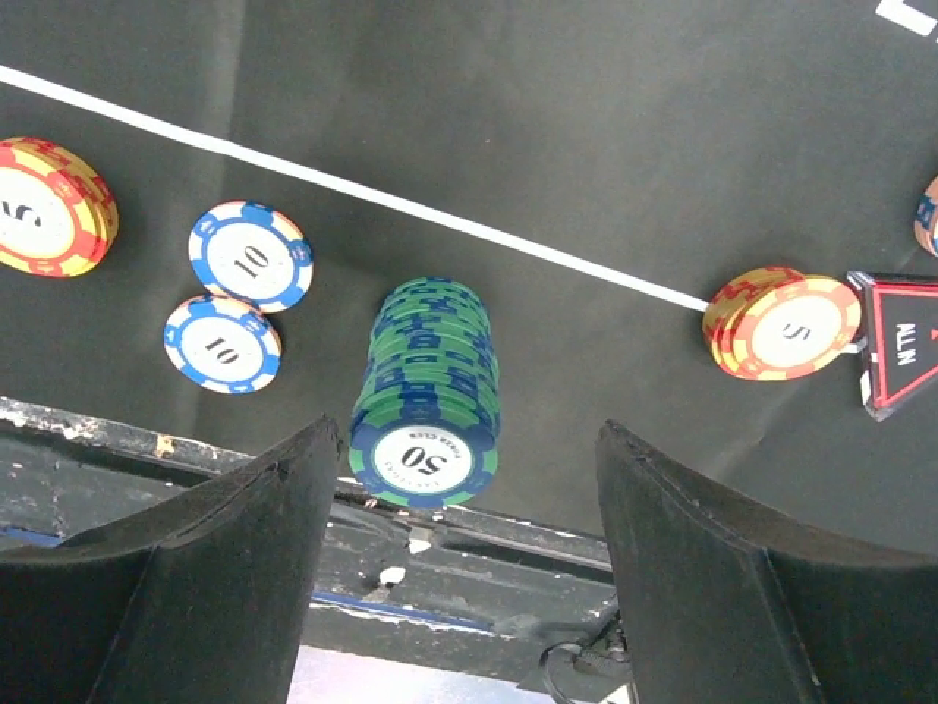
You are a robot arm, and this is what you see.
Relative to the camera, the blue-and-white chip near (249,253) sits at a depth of 18.7 centimetres.
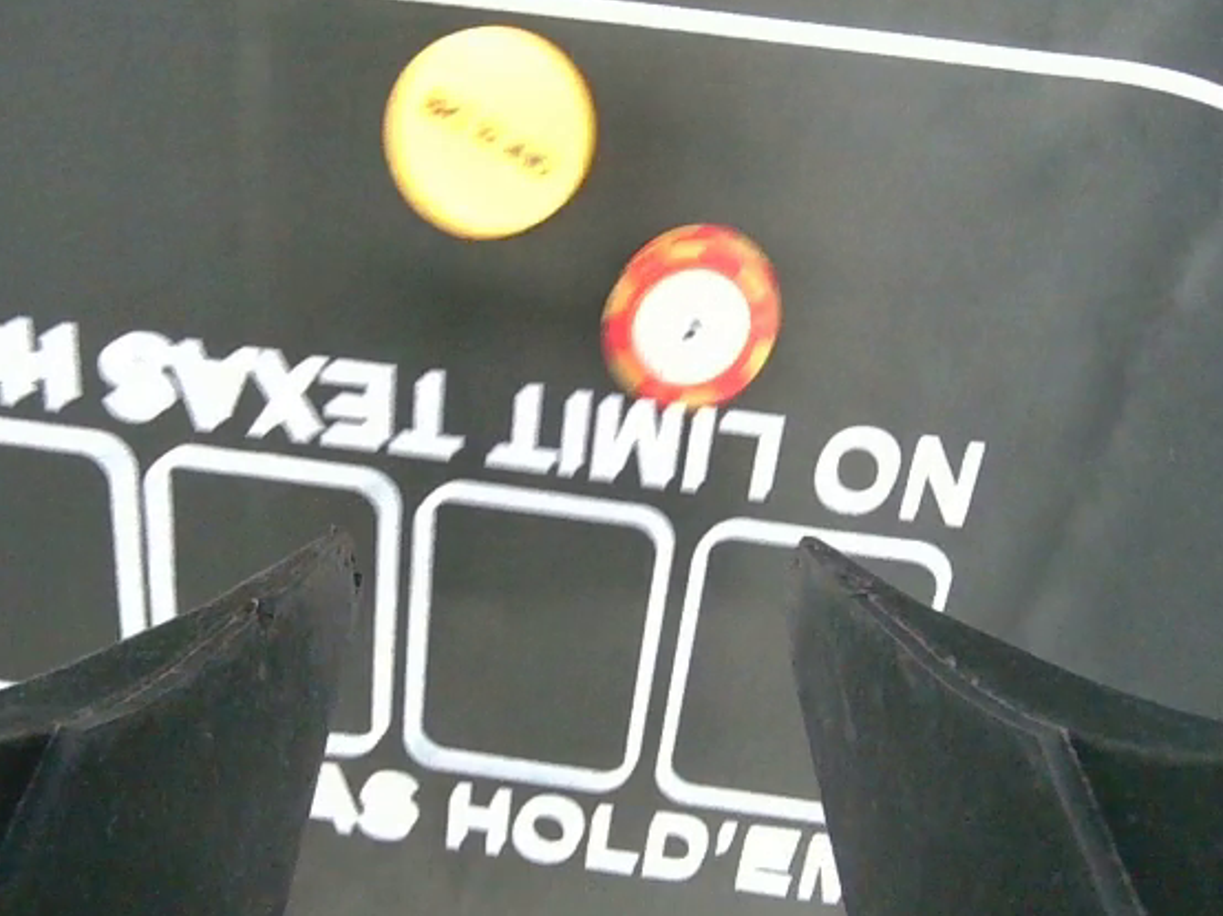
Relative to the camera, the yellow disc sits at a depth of 20.8 centimetres.
